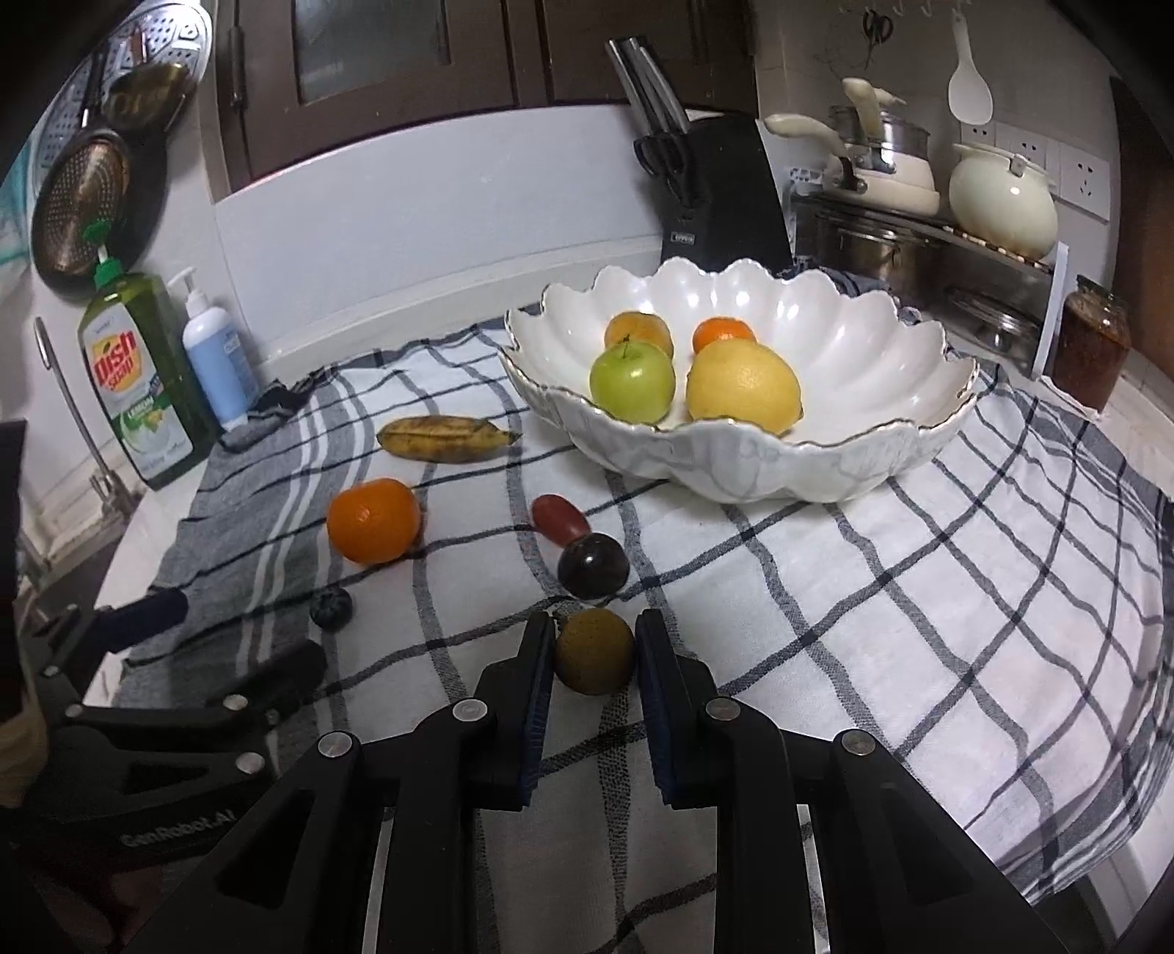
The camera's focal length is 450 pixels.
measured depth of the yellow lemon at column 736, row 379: 21.0 cm
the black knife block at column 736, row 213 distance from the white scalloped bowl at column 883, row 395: 30.4 cm
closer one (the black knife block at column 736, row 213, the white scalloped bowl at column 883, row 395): the white scalloped bowl
